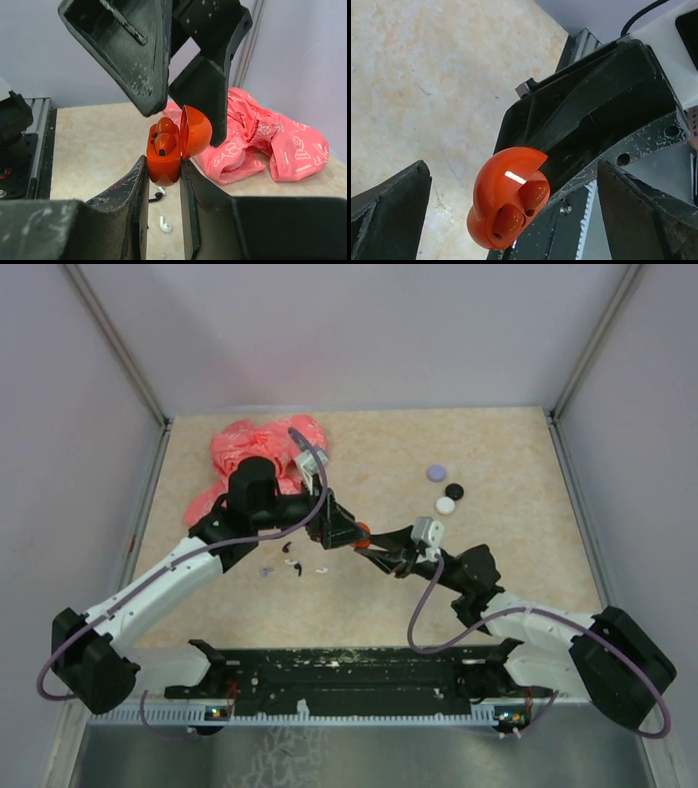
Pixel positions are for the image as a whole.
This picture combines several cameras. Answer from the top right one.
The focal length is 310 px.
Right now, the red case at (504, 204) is 17 millimeters from the gripper tips.
